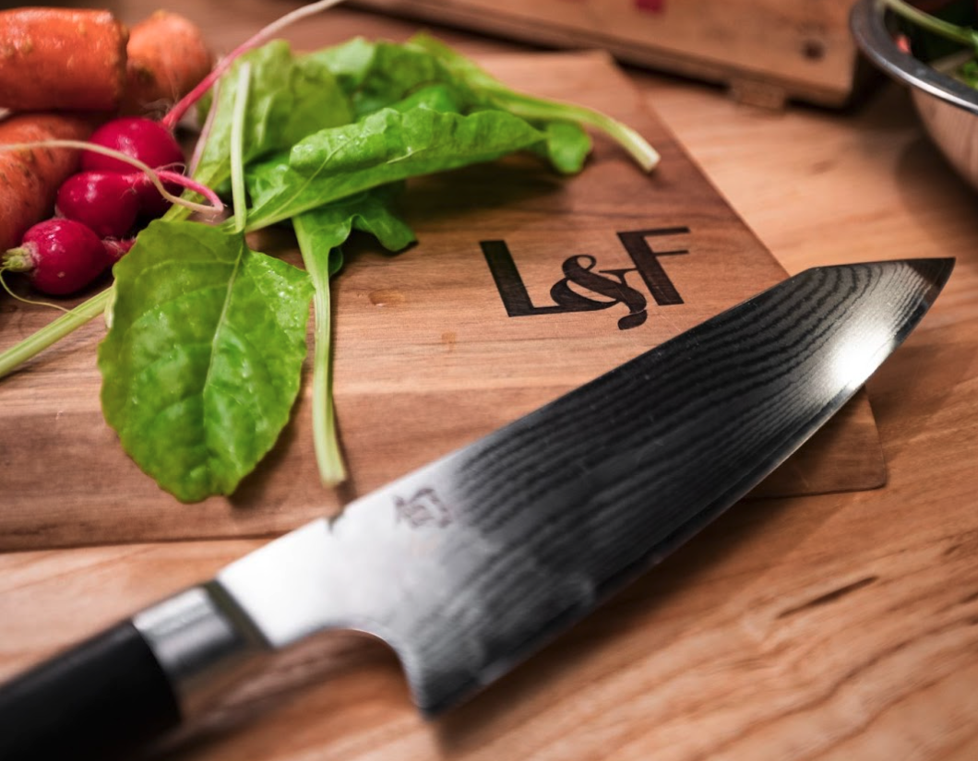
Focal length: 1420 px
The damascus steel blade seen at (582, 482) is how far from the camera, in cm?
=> 36.8
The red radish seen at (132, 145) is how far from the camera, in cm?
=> 46.1
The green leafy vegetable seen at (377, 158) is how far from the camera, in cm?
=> 43.5
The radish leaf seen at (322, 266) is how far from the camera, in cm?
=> 43.2
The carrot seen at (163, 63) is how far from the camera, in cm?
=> 51.1
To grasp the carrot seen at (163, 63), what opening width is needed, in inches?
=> 1.5
